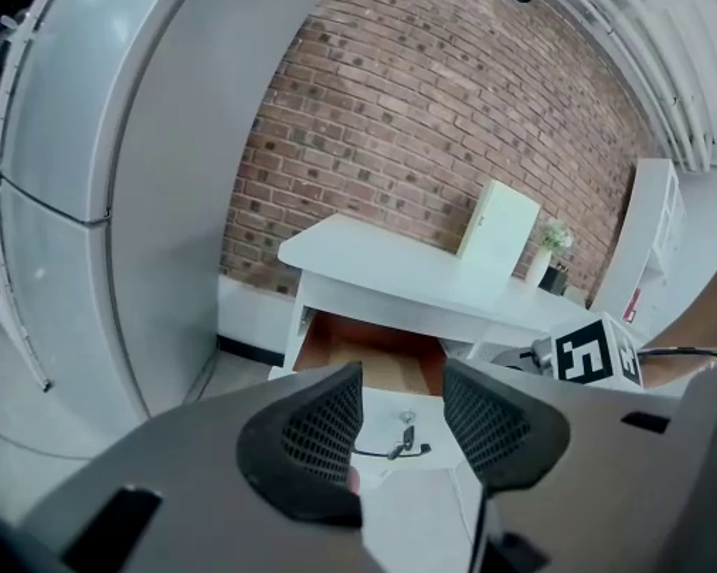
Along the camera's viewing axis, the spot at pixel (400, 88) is 59.0 centimeters out.
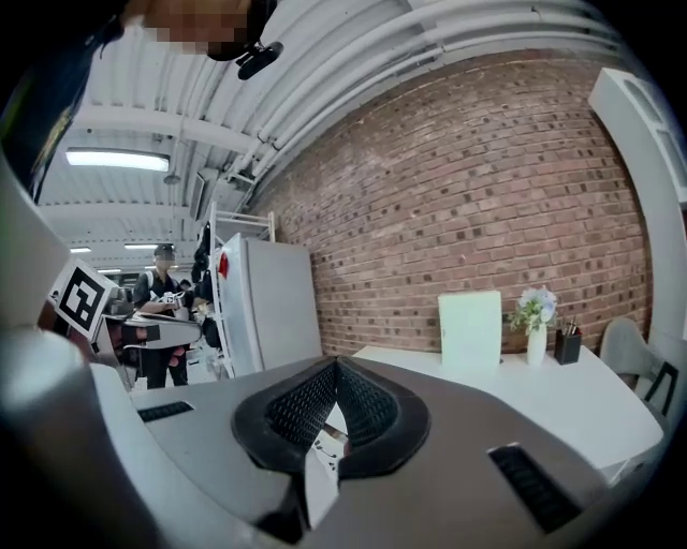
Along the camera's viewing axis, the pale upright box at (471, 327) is 52.7 centimeters out.
